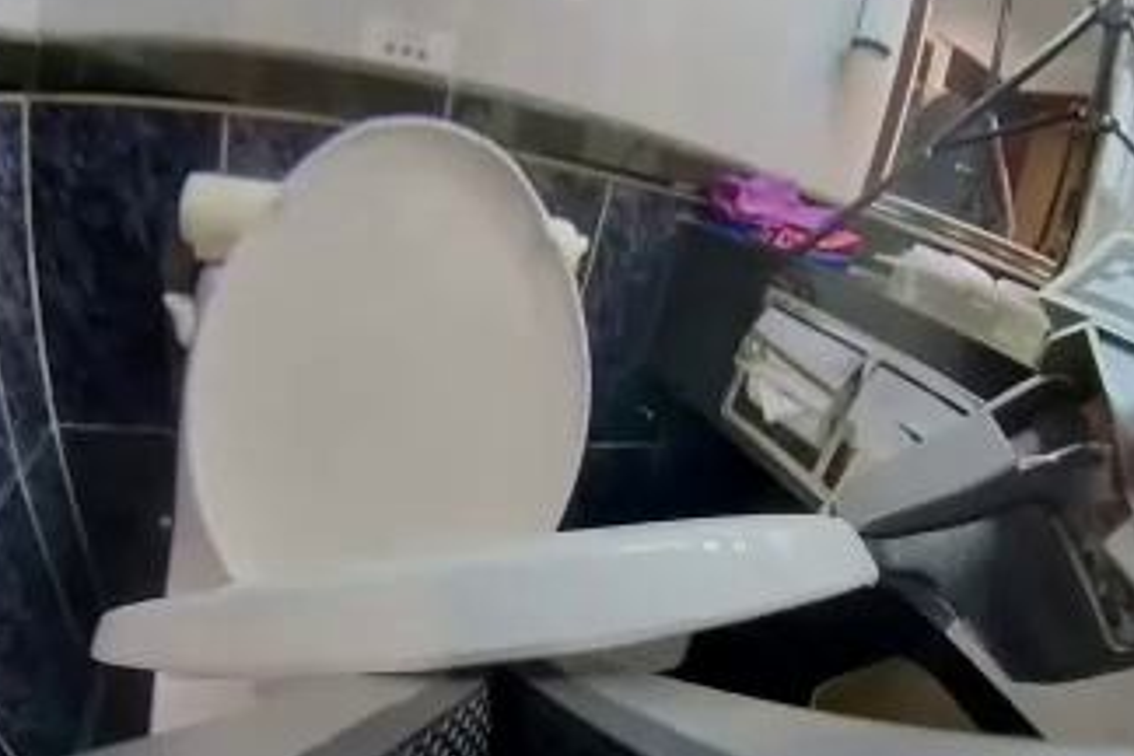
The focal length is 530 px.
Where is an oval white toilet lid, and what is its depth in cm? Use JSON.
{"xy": [386, 369], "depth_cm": 44.5}
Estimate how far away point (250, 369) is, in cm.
40.3
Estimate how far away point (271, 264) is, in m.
0.389
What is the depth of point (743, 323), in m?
0.600
